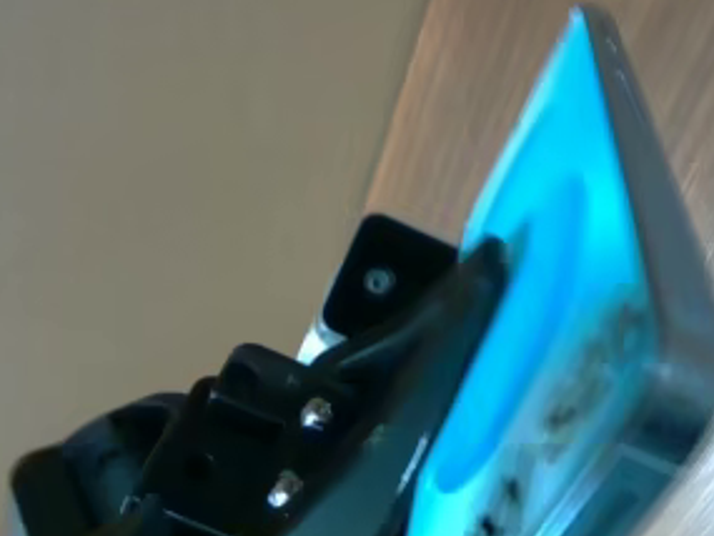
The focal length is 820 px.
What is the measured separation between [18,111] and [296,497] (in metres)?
0.414

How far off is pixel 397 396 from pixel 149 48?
41.9 centimetres

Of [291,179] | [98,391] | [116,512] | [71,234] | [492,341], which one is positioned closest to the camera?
[492,341]

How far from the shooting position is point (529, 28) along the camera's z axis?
0.487 metres

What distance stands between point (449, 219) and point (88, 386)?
31.8 centimetres

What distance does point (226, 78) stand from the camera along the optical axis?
54.8cm

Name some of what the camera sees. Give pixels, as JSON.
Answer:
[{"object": "phone", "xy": [595, 291]}]

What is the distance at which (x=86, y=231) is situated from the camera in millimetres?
575

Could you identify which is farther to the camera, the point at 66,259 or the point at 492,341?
the point at 66,259

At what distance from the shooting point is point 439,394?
141 millimetres

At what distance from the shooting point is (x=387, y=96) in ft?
2.033

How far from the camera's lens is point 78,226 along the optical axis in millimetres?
571

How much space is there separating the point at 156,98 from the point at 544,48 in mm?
247

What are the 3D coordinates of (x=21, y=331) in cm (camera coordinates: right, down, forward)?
(-23.3, 4.5, 60.6)

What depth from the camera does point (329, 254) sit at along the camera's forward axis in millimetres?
700

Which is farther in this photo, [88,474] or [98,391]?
[98,391]

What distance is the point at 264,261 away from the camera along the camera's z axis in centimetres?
67.1

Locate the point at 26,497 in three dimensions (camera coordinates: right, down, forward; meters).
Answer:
(-0.099, 0.069, 0.260)
